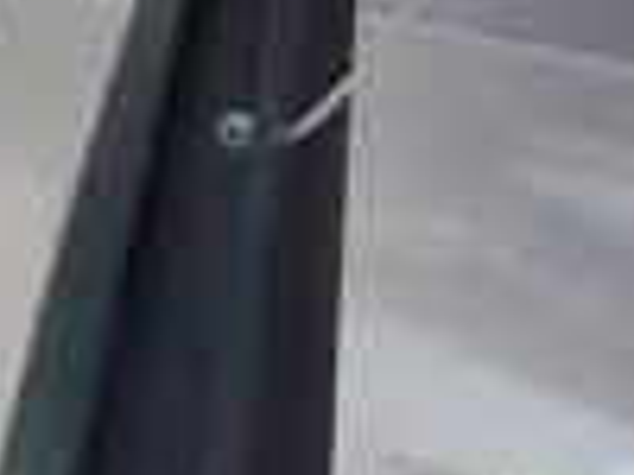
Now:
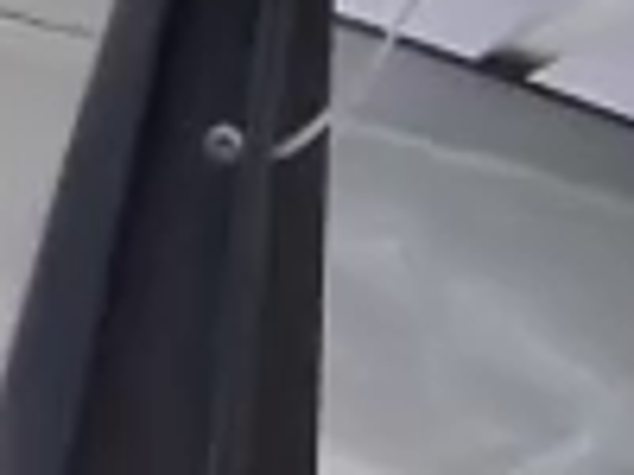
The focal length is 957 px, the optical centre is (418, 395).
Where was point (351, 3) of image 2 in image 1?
out of view
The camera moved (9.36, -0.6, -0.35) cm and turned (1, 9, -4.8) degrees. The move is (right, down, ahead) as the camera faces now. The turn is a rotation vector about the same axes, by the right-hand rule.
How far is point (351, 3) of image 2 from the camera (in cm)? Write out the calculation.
In image 1: out of view, so can't triangulate
Estimated depth ≈ 50.3 cm
